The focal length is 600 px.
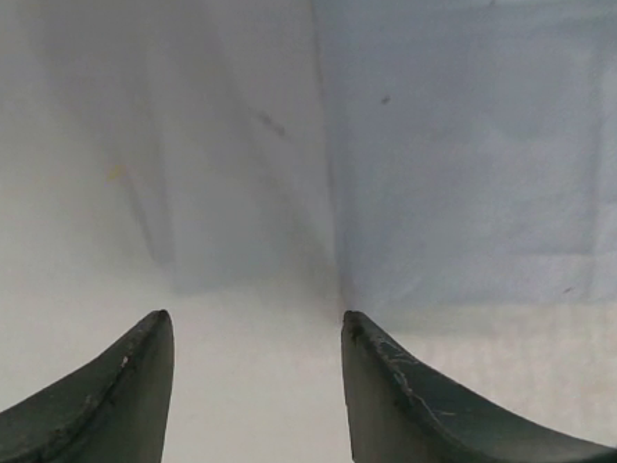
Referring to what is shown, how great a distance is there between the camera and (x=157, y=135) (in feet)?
0.464

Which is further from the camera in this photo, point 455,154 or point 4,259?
point 4,259

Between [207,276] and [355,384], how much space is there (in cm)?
5.1

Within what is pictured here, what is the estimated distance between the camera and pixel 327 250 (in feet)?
0.482

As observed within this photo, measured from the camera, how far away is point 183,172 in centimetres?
14.4

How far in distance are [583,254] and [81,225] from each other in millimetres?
123

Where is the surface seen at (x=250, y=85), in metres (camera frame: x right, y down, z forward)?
(-0.013, -0.032, 0.133)

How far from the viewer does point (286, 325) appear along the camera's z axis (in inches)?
6.22

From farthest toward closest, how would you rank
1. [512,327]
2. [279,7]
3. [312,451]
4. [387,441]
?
[312,451] > [512,327] > [279,7] > [387,441]

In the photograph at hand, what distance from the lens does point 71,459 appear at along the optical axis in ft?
0.218

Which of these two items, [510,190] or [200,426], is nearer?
[510,190]

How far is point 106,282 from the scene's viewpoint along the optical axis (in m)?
0.161

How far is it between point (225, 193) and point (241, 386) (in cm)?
5.9

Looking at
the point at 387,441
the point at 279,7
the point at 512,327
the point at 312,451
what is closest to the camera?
the point at 387,441

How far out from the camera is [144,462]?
0.353ft

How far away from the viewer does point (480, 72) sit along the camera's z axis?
0.410 ft

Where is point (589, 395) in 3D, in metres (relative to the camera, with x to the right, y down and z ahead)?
(0.070, 0.041, 0.153)

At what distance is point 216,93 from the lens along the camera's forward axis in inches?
5.31

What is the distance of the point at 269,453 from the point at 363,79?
114mm

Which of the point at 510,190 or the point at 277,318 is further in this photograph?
the point at 277,318

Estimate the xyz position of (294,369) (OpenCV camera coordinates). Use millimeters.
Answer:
(-4, 38, 164)

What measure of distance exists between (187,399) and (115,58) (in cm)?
9.9

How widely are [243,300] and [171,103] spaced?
0.054 meters
